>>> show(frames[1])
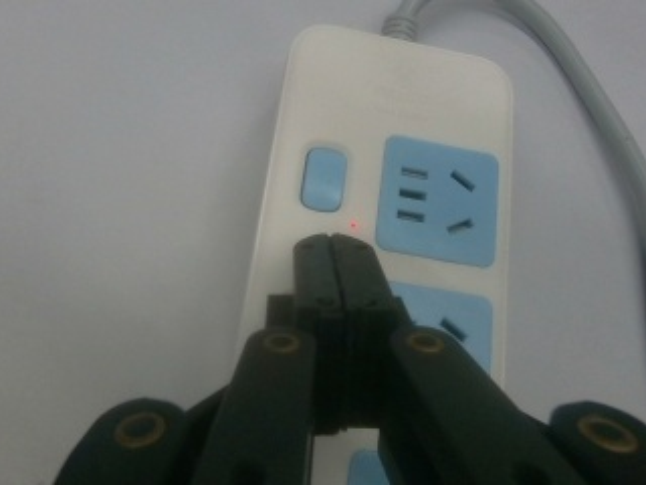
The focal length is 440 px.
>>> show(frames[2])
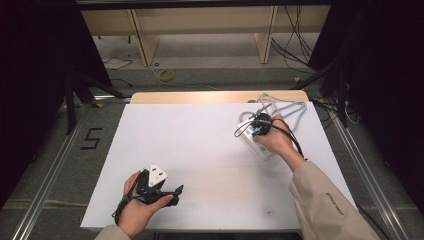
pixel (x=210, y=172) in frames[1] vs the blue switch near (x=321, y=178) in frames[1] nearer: the blue switch near (x=321, y=178) in frames[1]
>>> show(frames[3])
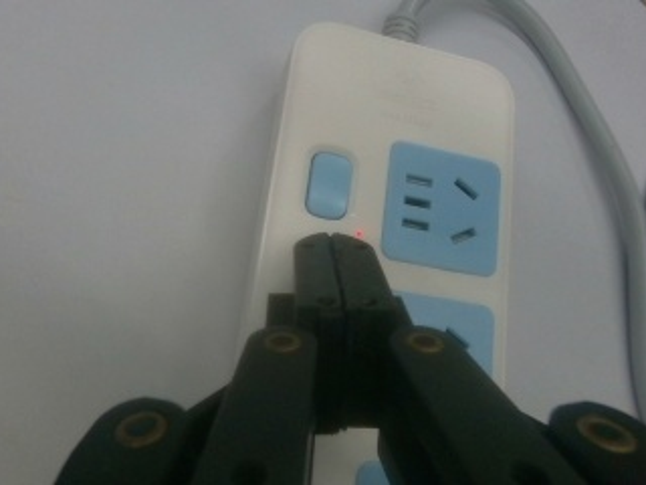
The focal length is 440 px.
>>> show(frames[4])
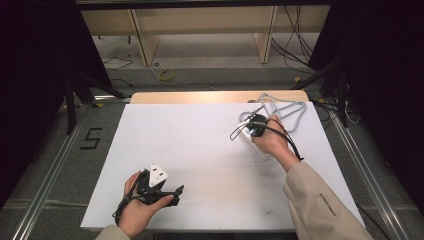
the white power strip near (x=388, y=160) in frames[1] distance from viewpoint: 0.13 m
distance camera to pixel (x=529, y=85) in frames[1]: 0.18 m
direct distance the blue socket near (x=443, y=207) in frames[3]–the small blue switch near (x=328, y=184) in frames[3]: 0.03 m
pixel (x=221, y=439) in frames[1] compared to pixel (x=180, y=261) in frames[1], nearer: pixel (x=221, y=439) in frames[1]
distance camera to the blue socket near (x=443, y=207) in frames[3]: 0.13 m
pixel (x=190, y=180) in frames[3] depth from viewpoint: 0.14 m
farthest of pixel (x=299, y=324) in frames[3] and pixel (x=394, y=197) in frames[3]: pixel (x=394, y=197) in frames[3]
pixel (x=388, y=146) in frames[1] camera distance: 0.13 m
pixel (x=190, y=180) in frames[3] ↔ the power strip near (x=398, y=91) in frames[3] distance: 0.07 m
